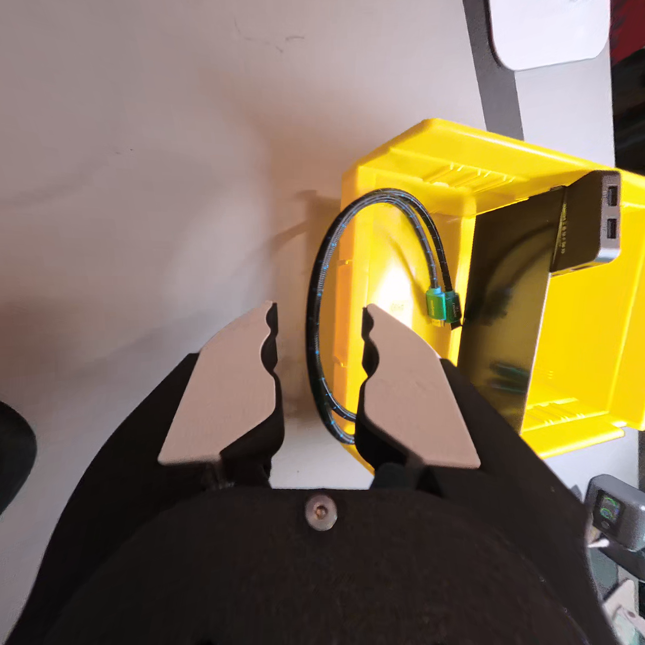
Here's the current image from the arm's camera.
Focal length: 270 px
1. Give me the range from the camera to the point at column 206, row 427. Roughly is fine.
3 in
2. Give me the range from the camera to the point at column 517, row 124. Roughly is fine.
11 in
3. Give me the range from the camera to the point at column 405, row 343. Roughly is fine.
4 in
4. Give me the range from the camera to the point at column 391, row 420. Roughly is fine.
3 in
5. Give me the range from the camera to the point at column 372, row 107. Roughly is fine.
9 in
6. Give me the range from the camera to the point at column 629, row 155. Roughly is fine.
54 in
